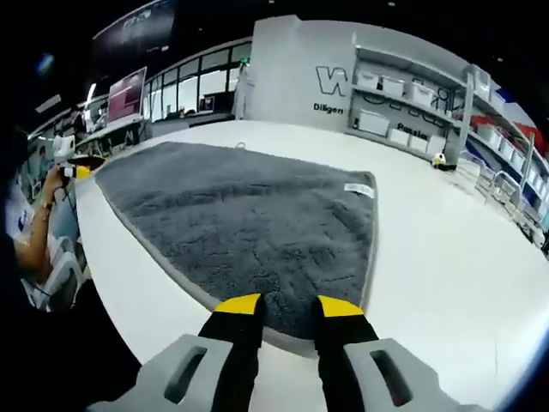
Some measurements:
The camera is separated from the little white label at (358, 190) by 27.4 cm.
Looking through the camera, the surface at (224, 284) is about 12.7 cm away.
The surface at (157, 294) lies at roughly 10.8 cm from the camera.
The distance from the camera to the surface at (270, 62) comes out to 213.3 cm.
